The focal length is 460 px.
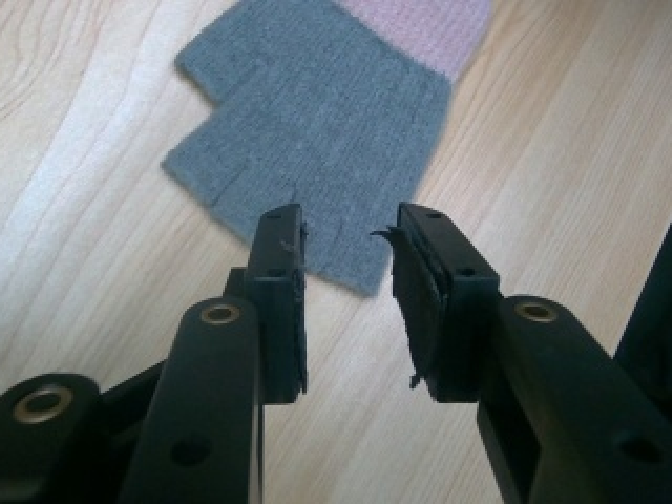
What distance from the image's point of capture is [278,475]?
16.5cm

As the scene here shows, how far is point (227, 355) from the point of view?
0.07 m

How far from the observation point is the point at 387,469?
175 mm

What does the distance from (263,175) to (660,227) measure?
0.19m

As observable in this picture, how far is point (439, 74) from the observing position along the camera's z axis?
0.20m

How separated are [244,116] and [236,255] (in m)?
0.05

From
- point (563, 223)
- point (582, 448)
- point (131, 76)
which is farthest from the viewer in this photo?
point (563, 223)

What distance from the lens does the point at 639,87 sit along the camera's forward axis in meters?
0.23

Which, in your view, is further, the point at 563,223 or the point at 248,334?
the point at 563,223

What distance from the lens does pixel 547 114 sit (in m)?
0.22

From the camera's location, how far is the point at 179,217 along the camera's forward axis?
0.17 m

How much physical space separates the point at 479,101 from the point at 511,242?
0.216ft

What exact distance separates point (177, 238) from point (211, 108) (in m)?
0.06

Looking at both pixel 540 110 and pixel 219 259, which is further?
pixel 540 110

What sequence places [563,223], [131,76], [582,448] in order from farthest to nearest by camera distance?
[563,223], [131,76], [582,448]

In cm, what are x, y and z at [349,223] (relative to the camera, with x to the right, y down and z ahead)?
(0.5, -1.1, 18.1)

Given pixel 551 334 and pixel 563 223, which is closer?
pixel 551 334

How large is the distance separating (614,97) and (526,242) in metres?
0.09

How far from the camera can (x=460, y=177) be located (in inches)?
7.96

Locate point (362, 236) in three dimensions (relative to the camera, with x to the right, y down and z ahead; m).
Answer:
(0.010, -0.006, 0.182)

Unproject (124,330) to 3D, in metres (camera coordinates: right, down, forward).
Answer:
(-0.076, 0.028, 0.160)

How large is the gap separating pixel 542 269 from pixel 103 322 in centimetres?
18.1

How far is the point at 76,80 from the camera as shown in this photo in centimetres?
17.0
